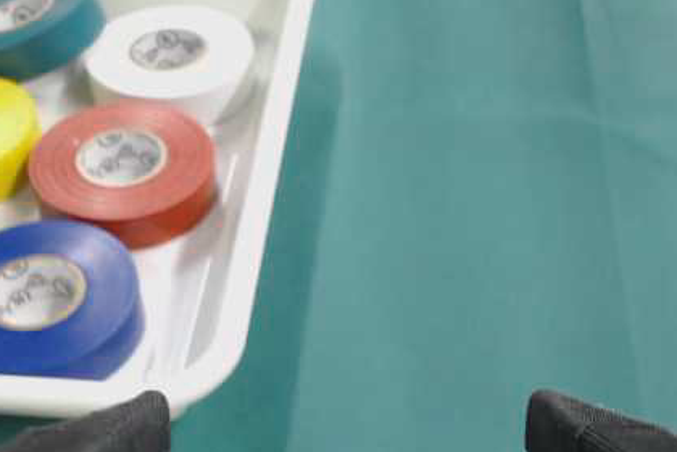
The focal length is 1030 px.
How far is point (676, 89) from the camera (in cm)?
47.7
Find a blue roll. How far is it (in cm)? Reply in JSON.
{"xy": [41, 297], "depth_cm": 39.4}
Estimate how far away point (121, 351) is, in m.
0.367
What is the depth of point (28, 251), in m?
0.384
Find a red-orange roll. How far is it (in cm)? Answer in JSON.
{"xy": [126, 168], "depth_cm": 42.3}
